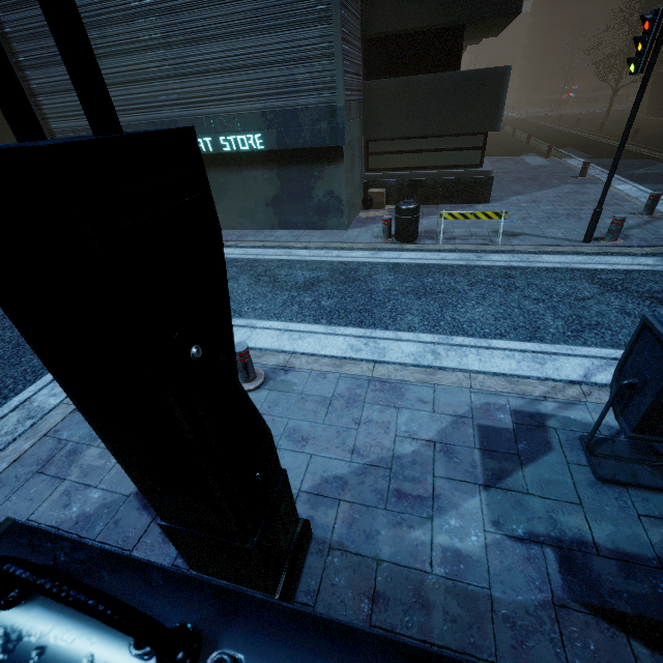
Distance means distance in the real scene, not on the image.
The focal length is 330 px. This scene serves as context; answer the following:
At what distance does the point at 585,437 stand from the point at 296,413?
3.08 m

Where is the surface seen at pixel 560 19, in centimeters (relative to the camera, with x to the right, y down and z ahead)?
(3413, -4646, 4931)

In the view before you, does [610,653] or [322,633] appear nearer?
[322,633]

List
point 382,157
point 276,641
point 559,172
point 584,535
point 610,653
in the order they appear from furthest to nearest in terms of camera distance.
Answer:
point 559,172 → point 382,157 → point 584,535 → point 610,653 → point 276,641

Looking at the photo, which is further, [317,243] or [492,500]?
[317,243]

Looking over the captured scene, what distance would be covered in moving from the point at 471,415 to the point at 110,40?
11547 millimetres

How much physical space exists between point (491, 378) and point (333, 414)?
2083 mm

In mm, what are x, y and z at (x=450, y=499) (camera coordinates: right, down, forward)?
(1087, 1542, 3037)

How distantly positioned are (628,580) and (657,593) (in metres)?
0.16

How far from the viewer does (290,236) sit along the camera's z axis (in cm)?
946

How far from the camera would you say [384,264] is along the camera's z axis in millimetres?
7473

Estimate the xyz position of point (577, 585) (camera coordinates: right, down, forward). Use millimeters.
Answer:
(1816, 1878, 2447)

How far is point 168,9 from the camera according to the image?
7.47 m

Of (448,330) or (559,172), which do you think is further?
(559,172)

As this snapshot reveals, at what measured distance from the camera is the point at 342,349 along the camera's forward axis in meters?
5.04

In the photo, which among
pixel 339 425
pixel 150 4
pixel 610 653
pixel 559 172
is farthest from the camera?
pixel 559 172

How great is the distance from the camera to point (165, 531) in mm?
2076

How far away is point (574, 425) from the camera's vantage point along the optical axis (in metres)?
3.59

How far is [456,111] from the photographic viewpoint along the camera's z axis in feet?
31.4

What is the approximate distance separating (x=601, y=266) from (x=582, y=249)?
2.93 ft

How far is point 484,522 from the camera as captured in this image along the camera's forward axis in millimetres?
2855

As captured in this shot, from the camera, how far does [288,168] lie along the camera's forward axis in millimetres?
8984

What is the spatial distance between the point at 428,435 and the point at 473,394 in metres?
0.90
